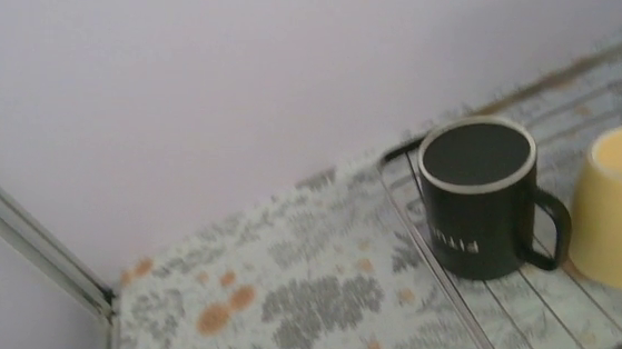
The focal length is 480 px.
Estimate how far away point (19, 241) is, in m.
0.566
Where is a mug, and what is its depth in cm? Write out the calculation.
Position in the image: (476, 157)
Endpoints: (480, 117), (507, 273)
Apparent size = sqrt((507 - 480)**2 + (273 - 117)**2) = 158 px
True size ~ 12.9 cm
Distance = focal length * true size / apparent size = 480 * 12.9 / 158 = 39.2 cm
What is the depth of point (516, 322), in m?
0.402
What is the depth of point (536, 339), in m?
0.387
